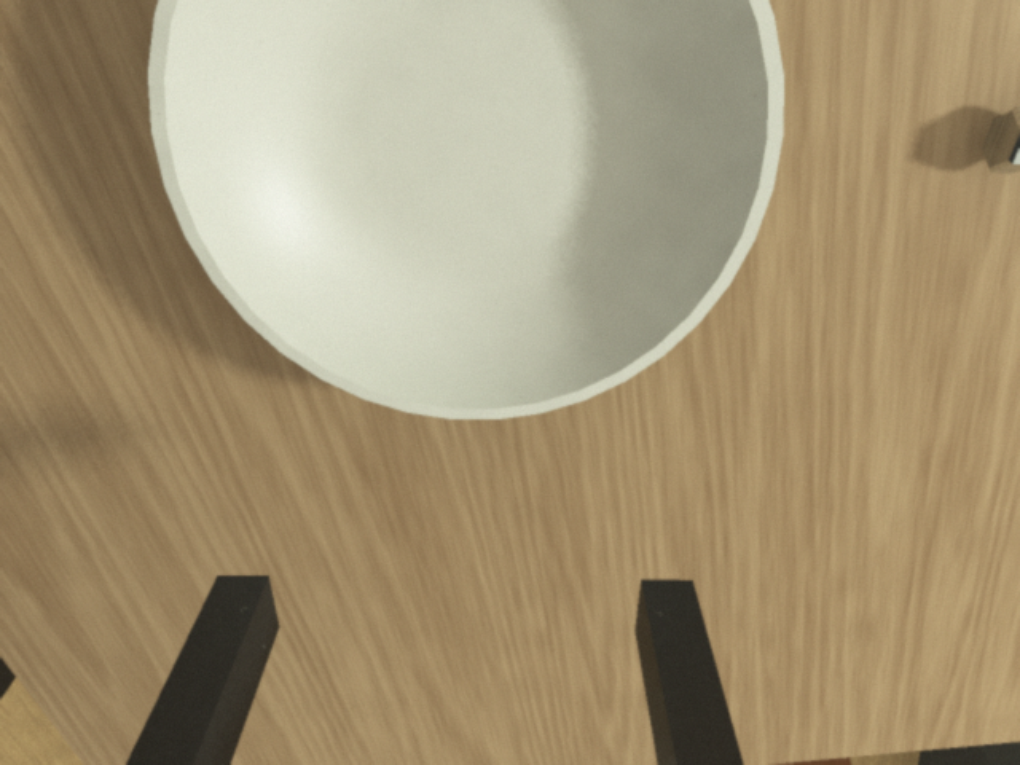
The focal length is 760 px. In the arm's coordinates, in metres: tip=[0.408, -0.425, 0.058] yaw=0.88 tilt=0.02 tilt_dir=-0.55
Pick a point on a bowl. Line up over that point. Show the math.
Bowl: pixel (469, 182)
Going straight down, the gripper lands at: (473, 410)
Error right in the image ≈ 0.000 m
Error up in the image ≈ 0.048 m
Image right, in the arm's axes = (cos(yaw), sin(yaw)) = (cos(0.88), sin(0.88)) = (0.637, 0.771)
Image up, in the arm's axes = (-sin(yaw), cos(yaw)) = (-0.771, 0.637)
Move = error right × image right + error up × image up = 0.000 × (0.637, 0.771) + 0.048 × (-0.771, 0.637) = (-0.037, 0.031) m
Target = tip + move = (0.408, -0.425) + (-0.037, 0.031) = (0.371, -0.394) m
Length of the move = √((-0.037)² + 0.031²) = 0.048 m
Lined up before moving (within 0.02 m)? 0.048 ≥ 0.02, so no
